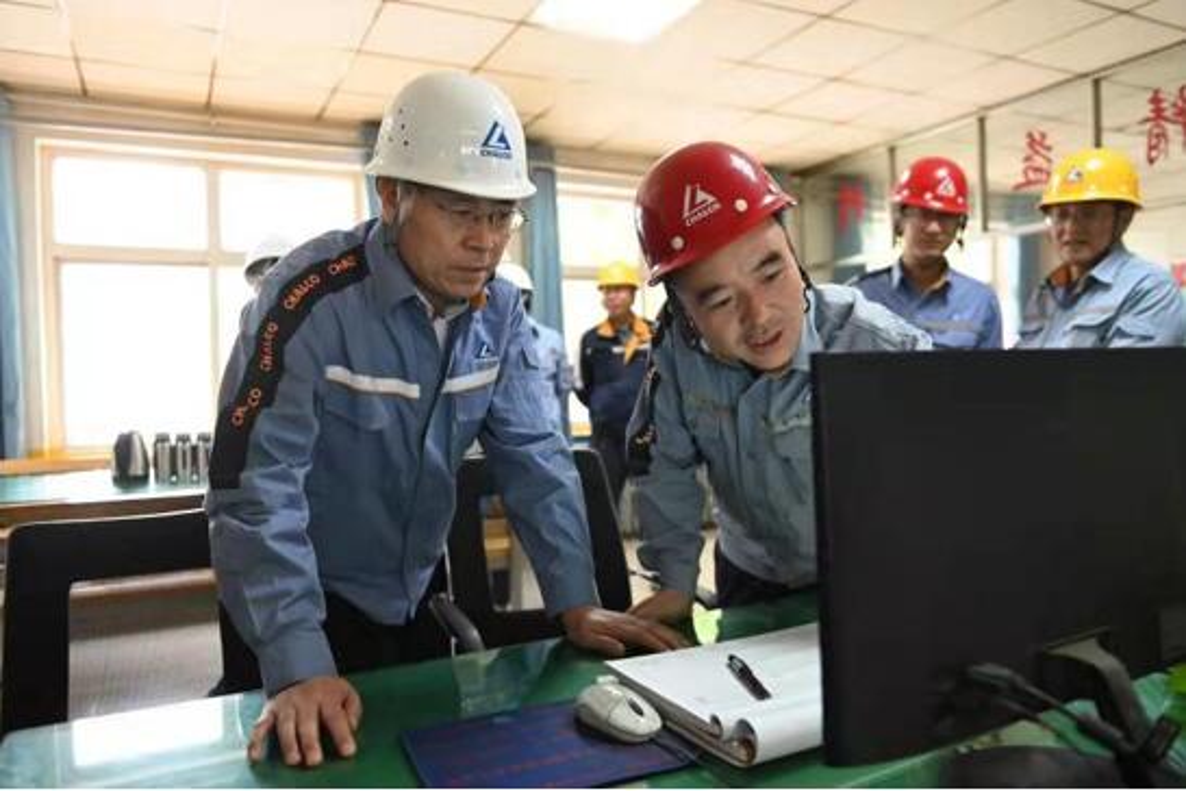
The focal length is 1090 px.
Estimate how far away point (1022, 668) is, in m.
1.021
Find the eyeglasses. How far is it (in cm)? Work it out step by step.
Position in the image: (476, 214)
Edge pixels: (429, 198), (522, 224)
Span in pixels = √((522 - 429)² + (224 - 198)²) = 97 px
Physical span ≈ 14.9 cm
Distance = focal length × physical span / span in pixels = 1090 × 14.9 / 97 = 167.4 cm
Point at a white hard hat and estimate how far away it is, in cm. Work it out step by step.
Position in the image: (455, 137)
Edge pixels: (383, 118), (526, 159)
Span in pixels = √((526 - 383)² + (159 - 118)²) = 149 px
Physical span ≈ 23.1 cm
Distance = focal length × physical span / span in pixels = 1090 × 23.1 / 149 = 169.0 cm
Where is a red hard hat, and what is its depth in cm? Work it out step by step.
Position in the image: (700, 205)
Edge pixels: (639, 240), (763, 168)
Span in pixels = √((763 - 639)² + (240 - 168)²) = 143 px
Physical span ≈ 20.0 cm
Distance = focal length × physical span / span in pixels = 1090 × 20.0 / 143 = 152.4 cm
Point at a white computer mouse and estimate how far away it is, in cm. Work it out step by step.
Position in the image: (617, 713)
Edge pixels: (576, 698), (659, 729)
Span in pixels = √((659 - 576)² + (729 - 698)²) = 89 px
Physical span ≈ 10.1 cm
Distance = focal length × physical span / span in pixels = 1090 × 10.1 / 89 = 123.7 cm
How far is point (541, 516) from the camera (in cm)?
178.5
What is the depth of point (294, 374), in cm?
154.6
